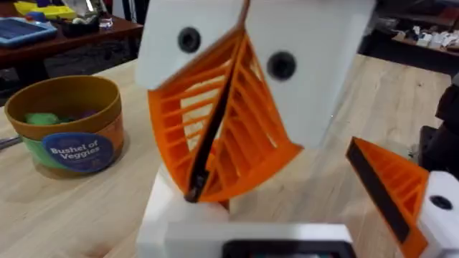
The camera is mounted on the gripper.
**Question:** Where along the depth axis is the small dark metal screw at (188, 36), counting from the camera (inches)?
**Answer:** Close to 5.1 inches.

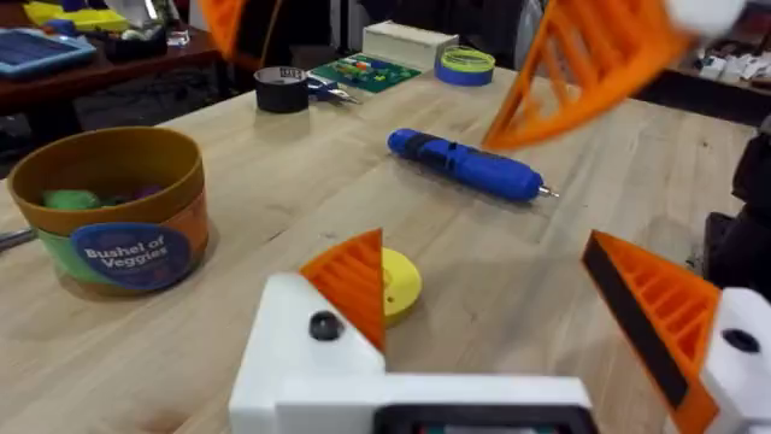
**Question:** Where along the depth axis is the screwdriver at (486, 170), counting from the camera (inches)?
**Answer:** Close to 20.5 inches.

